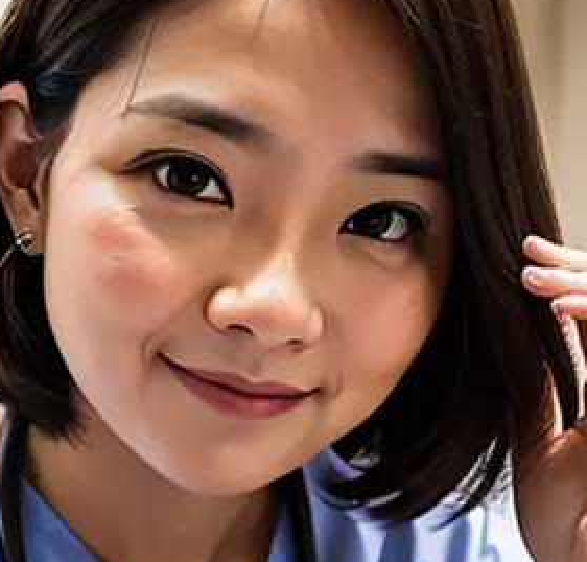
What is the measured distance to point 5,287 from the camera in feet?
2.89

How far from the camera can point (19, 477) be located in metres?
0.87

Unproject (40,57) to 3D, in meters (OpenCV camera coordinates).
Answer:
(-0.15, -0.13, 0.79)

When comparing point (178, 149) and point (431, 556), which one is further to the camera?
point (431, 556)

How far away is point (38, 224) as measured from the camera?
2.69 feet

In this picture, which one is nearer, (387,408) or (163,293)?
(163,293)

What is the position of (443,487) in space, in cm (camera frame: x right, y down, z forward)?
(11, 15, 93)

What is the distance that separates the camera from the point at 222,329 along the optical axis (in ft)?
2.32

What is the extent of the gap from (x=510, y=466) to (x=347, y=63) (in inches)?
15.3

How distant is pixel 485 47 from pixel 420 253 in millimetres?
126

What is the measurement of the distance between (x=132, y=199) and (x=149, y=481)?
24cm

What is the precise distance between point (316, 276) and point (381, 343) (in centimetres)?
6

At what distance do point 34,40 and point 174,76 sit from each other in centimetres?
13

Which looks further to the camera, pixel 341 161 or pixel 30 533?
pixel 30 533

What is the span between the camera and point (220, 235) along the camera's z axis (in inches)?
28.2

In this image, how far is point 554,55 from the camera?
3219 millimetres

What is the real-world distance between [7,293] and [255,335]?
0.24m

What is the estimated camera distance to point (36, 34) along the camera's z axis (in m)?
0.80

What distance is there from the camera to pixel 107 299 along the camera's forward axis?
2.36 ft

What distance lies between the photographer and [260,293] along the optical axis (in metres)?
0.70

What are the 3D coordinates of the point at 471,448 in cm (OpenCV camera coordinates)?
(13, 12, 94)
